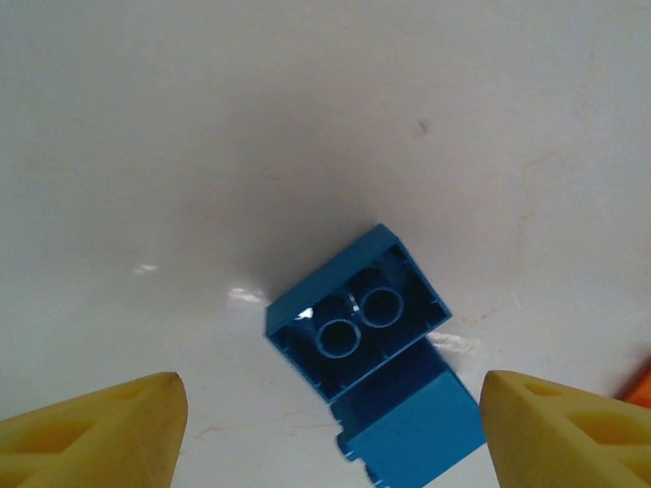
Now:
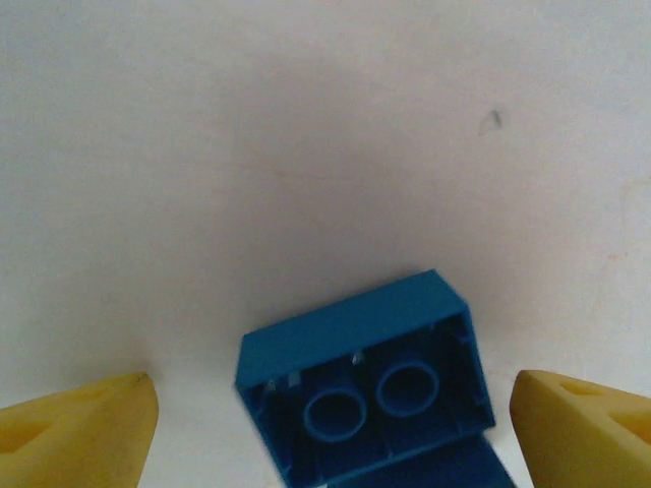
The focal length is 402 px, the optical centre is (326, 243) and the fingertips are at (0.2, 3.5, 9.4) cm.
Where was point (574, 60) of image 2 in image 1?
[472, 82]
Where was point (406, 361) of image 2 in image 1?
[374, 288]
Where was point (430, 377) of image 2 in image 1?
[395, 295]
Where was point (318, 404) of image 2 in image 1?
[325, 333]
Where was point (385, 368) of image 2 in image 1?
[362, 296]
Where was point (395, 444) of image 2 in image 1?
[387, 348]
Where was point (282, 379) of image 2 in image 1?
[295, 325]
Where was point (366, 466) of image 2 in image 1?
[371, 369]
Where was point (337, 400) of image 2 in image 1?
[336, 328]
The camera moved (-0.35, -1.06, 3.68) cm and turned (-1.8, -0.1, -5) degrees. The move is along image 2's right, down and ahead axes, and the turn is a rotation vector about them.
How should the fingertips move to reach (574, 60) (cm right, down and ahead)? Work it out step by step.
Same point in image 1: (472, 82)
Lens distortion: small
With the camera's turn undone = (472, 82) rotated by (1.8, 0.1, 5) degrees = (489, 81)
Shift in x = 489 − 574 = -85 px
Pixels from centre = 489 − 326 = 163 px
Depth = (focal length × move right − pixels from centre × move ahead) ÷ shift = (402 × (-0.35) − 163 × 3.68) ÷ (-85) = (-140.7 − 599.84) ÷ (-85) = -740.54 ÷ (-85) = 8.7 cm
Right of the camera = (x − centre x) × depth ÷ focal length = (574 − 326) × 8.7 ÷ 402 = 5.4 cm
Down from the camera = (y − centre y) × depth ÷ focal length = (60 − 243) × 8.7 ÷ 402 = -4.0 cm
Offset = (right, down, depth) − fingertips = (5.4, -4.0, 8.7) − (0.2, 3.5, 9.4) = (5.2, -7.5, -0.7) cm
Would the fingertips close on that exact spot? no
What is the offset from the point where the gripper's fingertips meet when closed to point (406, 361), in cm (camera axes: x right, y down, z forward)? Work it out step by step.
Same point in image 1: (374, 288)
Lens distortion: small
With the camera's turn undone = (374, 288) rotated by (1.8, 0.1, 5) degrees = (371, 279)
Shift in y = 279 − 361 = -82 px
Pixels from centre = 279 − 243 = 36 px
Depth = (focal length × move down − pixels from centre × move ahead) ÷ shift = (402 × (-1.06) − 36 × 3.68) ÷ (-82) = (-426.12 − 132.48) ÷ (-82) = -558.6 ÷ (-82) = 6.8 cm
Right of the camera = (x − centre x) × depth ÷ focal length = (406 − 326) × 6.8 ÷ 402 = 1.4 cm
Down from the camera = (y − centre y) × depth ÷ focal length = (361 − 243) × 6.8 ÷ 402 = 2.0 cm
Offset = (right, down, depth) − fingertips = (1.4, 2.0, 6.8) − (0.2, 3.5, 9.4) = (1.2, -1.5, -2.6) cm
Would the fingertips close on that exact spot? no
